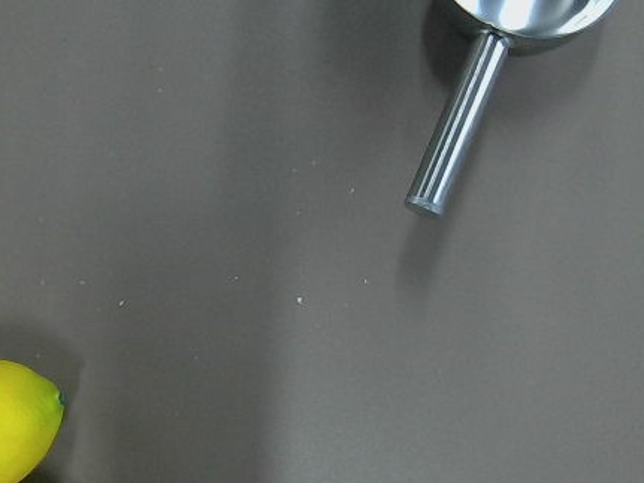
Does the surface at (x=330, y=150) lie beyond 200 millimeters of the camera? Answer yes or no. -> yes
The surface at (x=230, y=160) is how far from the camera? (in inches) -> 15 inches
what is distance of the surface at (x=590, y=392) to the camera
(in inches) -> 15 inches
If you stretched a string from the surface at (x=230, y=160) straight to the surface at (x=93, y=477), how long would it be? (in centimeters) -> 19 centimeters
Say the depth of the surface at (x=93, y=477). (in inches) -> 15 inches
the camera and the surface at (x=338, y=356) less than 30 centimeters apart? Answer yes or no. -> no
